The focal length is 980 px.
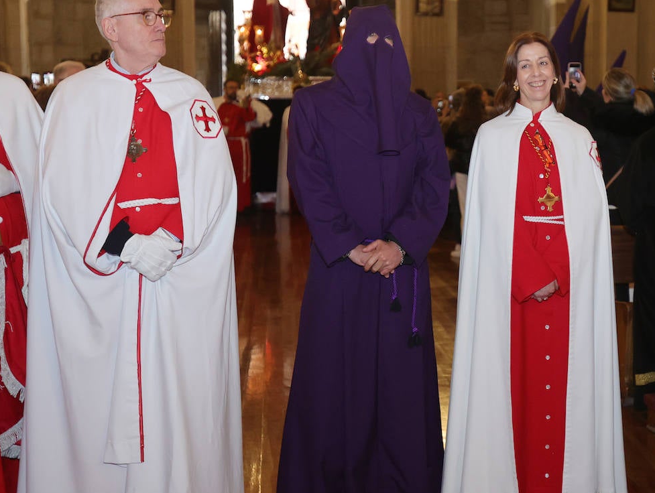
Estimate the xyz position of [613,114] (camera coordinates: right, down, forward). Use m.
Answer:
(1.94, -0.90, 6.62)

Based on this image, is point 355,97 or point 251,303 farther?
point 251,303

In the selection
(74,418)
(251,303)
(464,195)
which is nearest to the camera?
(74,418)

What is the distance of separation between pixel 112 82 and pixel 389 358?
1.47 m

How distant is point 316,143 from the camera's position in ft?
12.6

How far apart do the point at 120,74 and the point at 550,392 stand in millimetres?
2096

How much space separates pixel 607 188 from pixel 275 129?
943cm

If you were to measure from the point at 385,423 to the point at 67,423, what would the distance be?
3.94 feet

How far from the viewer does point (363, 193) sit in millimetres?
3840

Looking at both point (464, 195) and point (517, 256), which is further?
point (464, 195)

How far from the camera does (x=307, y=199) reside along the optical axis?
3.77 metres

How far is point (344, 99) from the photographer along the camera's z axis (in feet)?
12.6

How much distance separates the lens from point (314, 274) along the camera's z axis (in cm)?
385

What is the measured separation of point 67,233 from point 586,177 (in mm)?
2045

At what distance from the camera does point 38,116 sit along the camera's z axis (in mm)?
3948

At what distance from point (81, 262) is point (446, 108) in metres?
11.0

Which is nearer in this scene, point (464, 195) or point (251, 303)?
point (251, 303)

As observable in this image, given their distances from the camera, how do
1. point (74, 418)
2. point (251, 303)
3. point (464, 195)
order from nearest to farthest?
point (74, 418), point (251, 303), point (464, 195)

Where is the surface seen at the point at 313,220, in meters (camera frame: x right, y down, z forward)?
(-0.05, -0.10, 3.75)

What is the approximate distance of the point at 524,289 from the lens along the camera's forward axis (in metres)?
3.90

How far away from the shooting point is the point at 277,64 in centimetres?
1631

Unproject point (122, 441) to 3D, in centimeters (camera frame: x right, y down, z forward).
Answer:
(-72, 69, 343)

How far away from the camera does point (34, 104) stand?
393 cm
